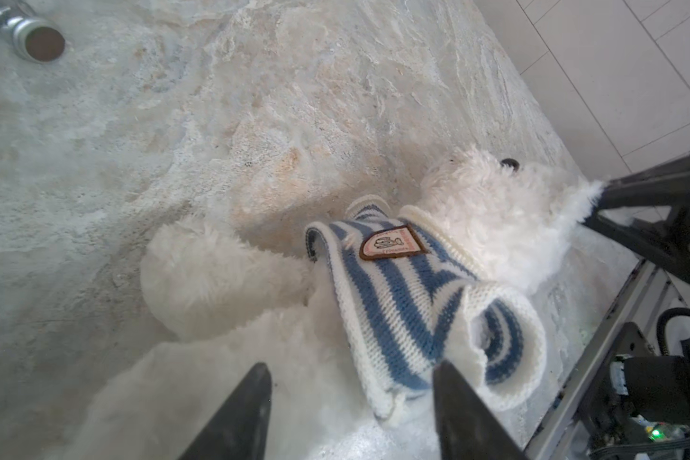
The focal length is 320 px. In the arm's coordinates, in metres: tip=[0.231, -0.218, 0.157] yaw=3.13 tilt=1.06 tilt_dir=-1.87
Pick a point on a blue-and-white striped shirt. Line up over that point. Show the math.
Blue-and-white striped shirt: pixel (408, 302)
Spot straight below the gripper: (241, 388)
Offset right in the image ~ 0.045 m
Offset up in the image ~ 0.031 m
Image right, in the arm's axes = (cos(yaw), sin(yaw)) = (cos(3.13), sin(3.13)) = (-1.000, 0.012)
Image up, in the arm's axes = (-sin(yaw), cos(yaw)) = (-0.012, -1.000)
Move = offset right * image right + offset up * image up = 0.045 * (-1.000, 0.012) + 0.031 * (-0.012, -1.000) = (-0.045, -0.030) m
Target = tip + move = (0.231, -0.218) + (-0.045, -0.030) = (0.186, -0.248) m
Distance to move = sqrt((-0.045)**2 + (-0.030)**2) = 0.054 m
Lined up before the move (within 0.02 m)? 0.054 >= 0.02, so no
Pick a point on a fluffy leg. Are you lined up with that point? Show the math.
Fluffy leg: pixel (216, 282)
Spot straight below the gripper: (241, 388)
Offset right in the image ~ -0.033 m
Offset up in the image ~ 0.048 m
Image right, in the arm's axes = (cos(yaw), sin(yaw)) = (cos(3.13), sin(3.13)) = (-1.000, 0.012)
Image up, in the arm's axes = (-sin(yaw), cos(yaw)) = (-0.012, -1.000)
Move = offset right * image right + offset up * image up = -0.033 * (-1.000, 0.012) + 0.048 * (-0.012, -1.000) = (0.032, -0.048) m
Target = tip + move = (0.231, -0.218) + (0.032, -0.048) = (0.263, -0.266) m
Distance to move = sqrt(0.032**2 + (-0.048)**2) = 0.058 m
Lined up (within 0.02 m)? 0.058 >= 0.02, so no
